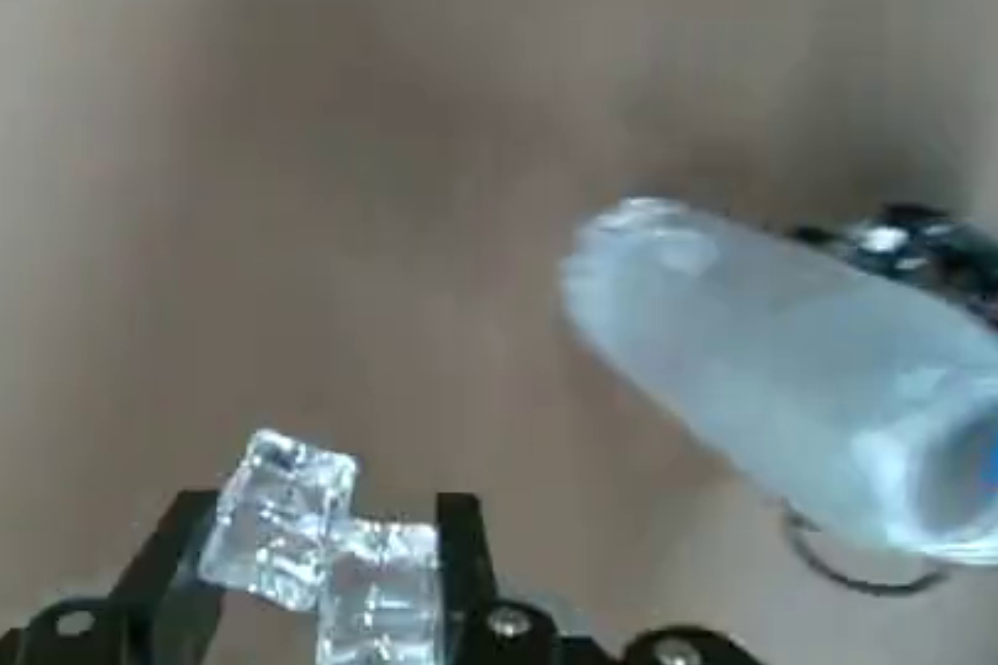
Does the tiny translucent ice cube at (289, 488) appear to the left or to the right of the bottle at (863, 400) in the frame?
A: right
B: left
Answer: B
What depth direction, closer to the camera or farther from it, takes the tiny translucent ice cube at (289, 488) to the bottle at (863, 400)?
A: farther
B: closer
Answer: A
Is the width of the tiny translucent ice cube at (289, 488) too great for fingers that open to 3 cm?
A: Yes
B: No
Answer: B
